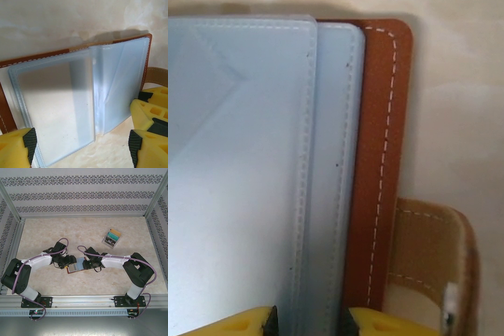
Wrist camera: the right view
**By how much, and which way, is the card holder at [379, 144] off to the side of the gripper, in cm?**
right 1.5 centimeters

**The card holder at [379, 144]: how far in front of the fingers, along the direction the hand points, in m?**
0.011 meters

